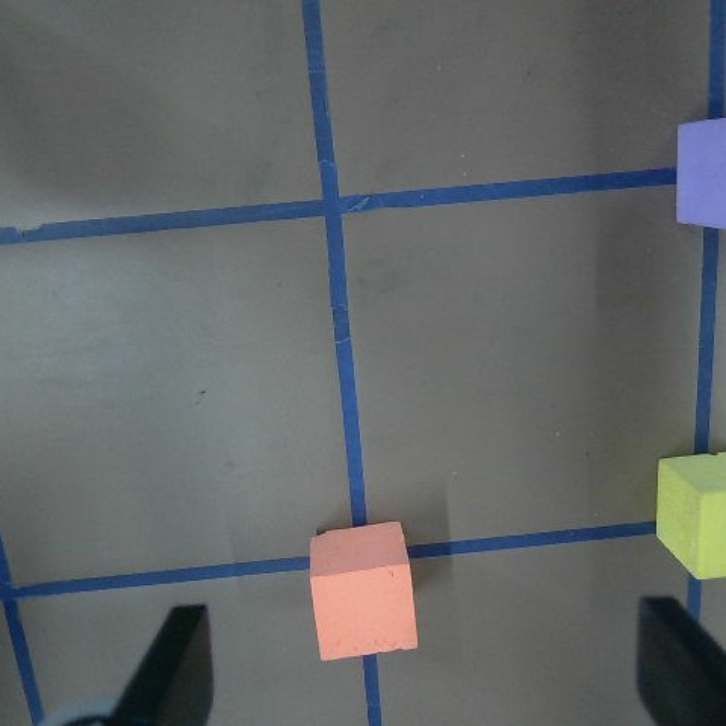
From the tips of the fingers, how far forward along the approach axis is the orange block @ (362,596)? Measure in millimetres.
Roughly 258 mm ahead of the tips.
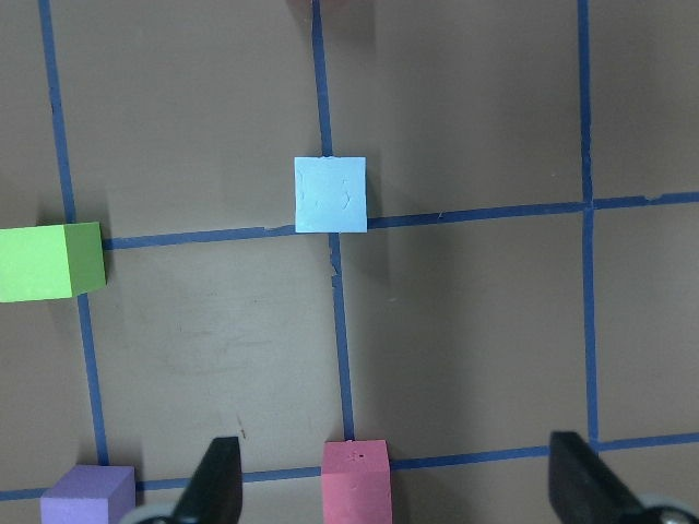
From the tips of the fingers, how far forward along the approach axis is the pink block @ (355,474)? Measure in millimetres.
Roughly 261 mm ahead of the tips.
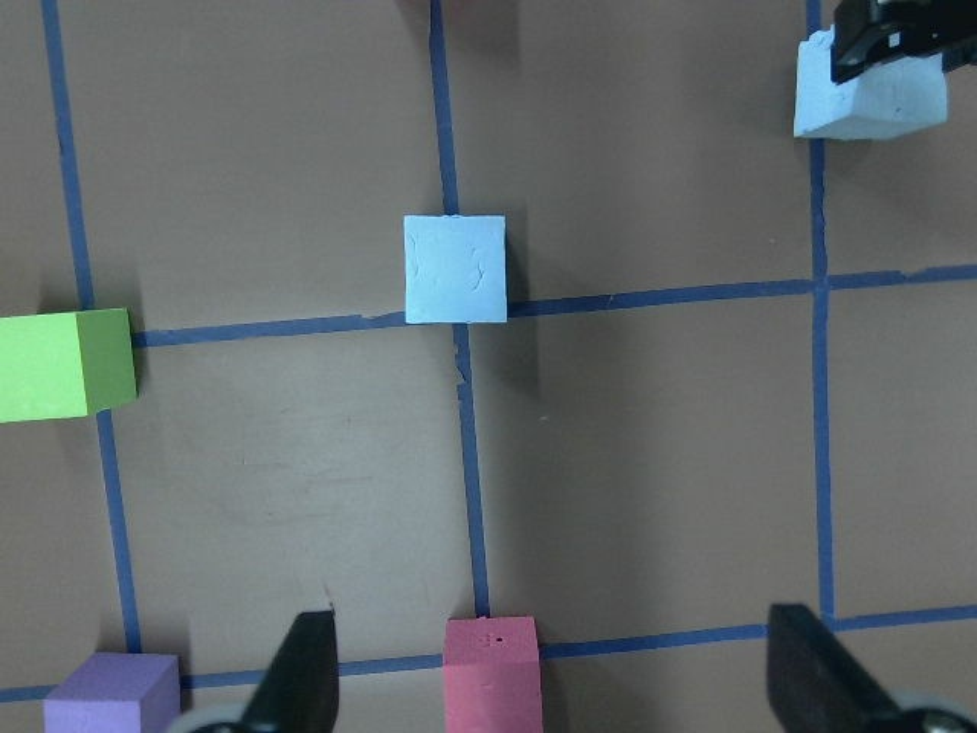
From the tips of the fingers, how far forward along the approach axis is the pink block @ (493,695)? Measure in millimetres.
Roughly 256 mm ahead of the tips.
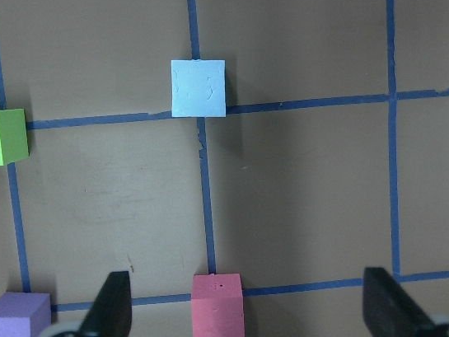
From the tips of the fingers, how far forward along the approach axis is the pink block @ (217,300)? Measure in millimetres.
Roughly 261 mm ahead of the tips.
